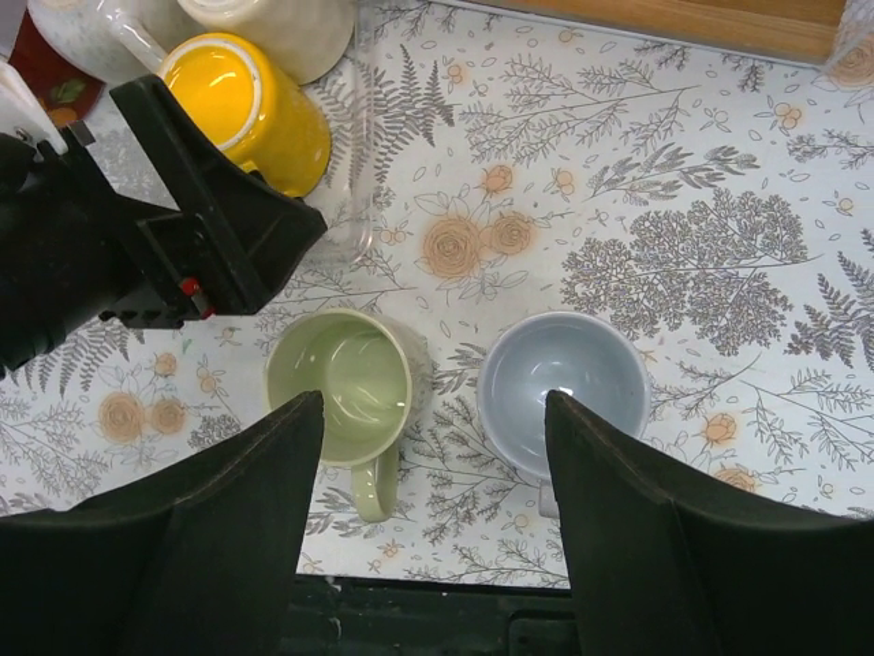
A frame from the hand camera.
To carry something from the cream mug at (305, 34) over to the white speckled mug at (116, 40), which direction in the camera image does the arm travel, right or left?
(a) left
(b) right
a
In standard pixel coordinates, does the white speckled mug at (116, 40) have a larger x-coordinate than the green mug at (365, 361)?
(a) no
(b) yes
a
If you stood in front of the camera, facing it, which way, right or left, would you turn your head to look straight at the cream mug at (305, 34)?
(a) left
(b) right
b
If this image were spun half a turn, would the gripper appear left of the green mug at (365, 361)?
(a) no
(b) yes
b
